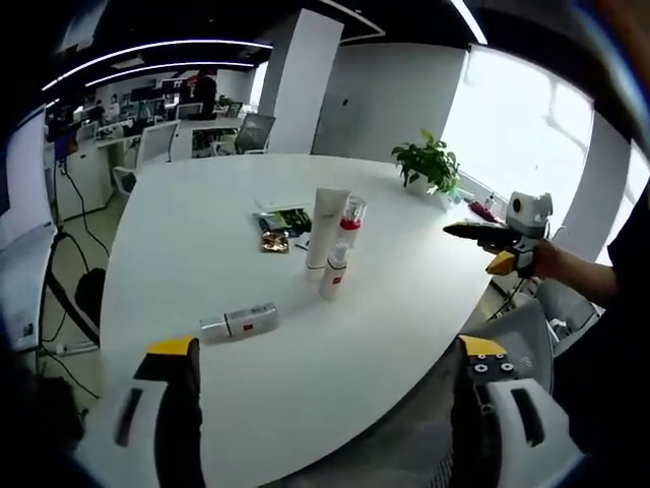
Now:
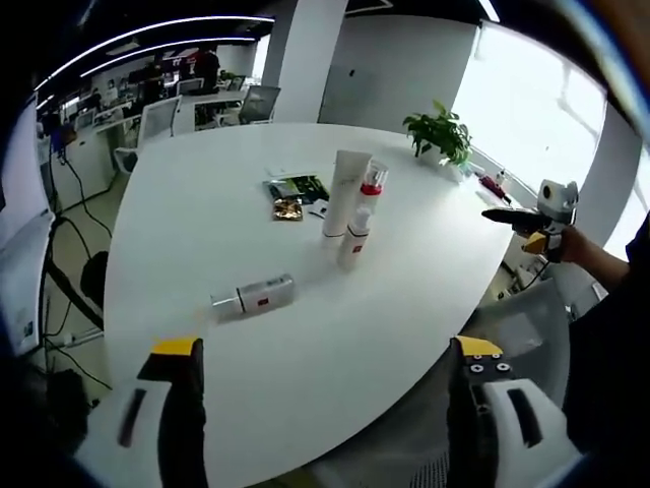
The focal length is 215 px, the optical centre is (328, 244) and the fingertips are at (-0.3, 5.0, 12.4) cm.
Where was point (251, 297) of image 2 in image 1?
[237, 322]
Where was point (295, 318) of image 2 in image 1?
[279, 343]
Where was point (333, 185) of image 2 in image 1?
[314, 220]
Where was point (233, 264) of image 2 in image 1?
[221, 292]
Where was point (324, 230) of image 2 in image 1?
[307, 262]
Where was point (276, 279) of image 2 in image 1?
[260, 307]
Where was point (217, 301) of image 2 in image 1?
[206, 325]
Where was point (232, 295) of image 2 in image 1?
[219, 320]
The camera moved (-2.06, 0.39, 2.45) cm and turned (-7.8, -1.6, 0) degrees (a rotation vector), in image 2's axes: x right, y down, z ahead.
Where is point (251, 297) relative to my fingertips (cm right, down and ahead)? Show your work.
Same point in image 1: (237, 322)
Lens distortion: too large to triangulate
Depth by eye ≈ 27.0 cm
Right of the camera ≈ -10.4 cm
Down from the camera ≈ 7.1 cm
From the fingertips = (right, down, depth) - fingertips = (-10.4, 7.1, 27.0) - (-0.3, 5.0, 12.4) = (-10.1, 2.1, 14.6) cm
Is that point where the fingertips would close? no
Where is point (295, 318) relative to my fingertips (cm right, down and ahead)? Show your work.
Same point in image 1: (279, 343)
Lens distortion: small
Corrected for the turn = (279, 343) rotated by (7.8, 1.6, 0) degrees = (288, 309)
Shift in y = 309 - 318 = -9 px, too small to triangulate
Depth by eye ≈ 28.9 cm
Right of the camera ≈ -4.8 cm
Down from the camera ≈ 10.5 cm
From the fingertips = (right, down, depth) - fingertips = (-4.8, 10.5, 28.9) - (-0.3, 5.0, 12.4) = (-4.5, 5.5, 16.5) cm
Is that point where the fingertips would close? no
